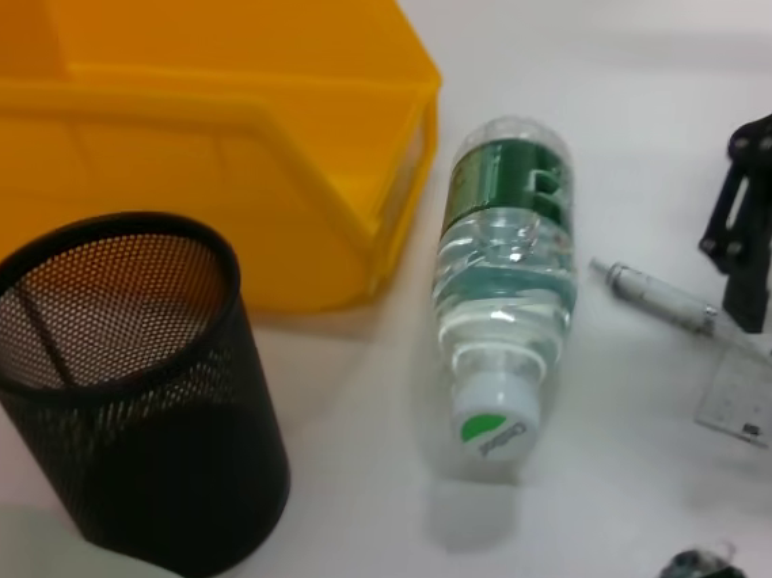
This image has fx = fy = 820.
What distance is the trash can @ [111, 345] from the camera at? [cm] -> about 29.6 centimetres
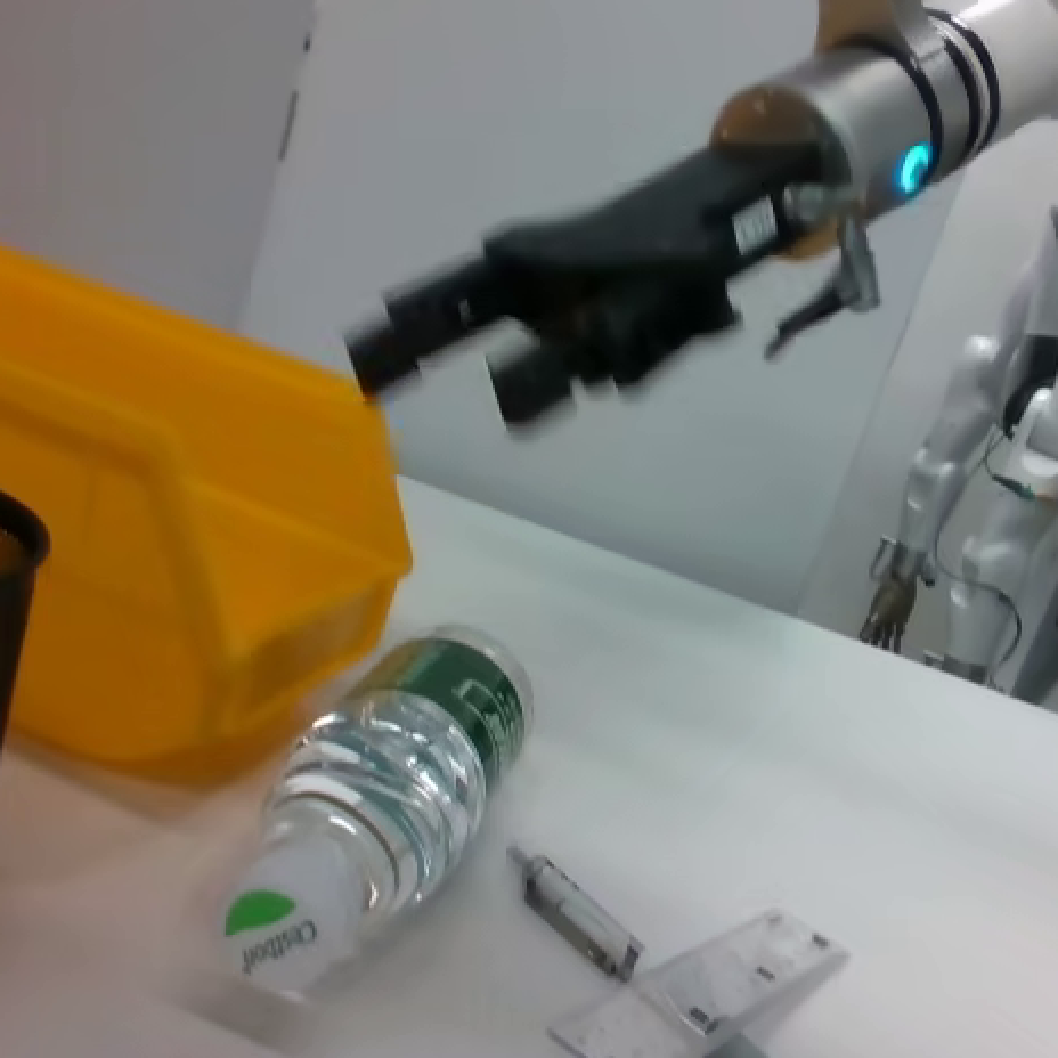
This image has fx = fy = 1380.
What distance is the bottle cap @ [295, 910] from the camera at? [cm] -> about 34.3 centimetres
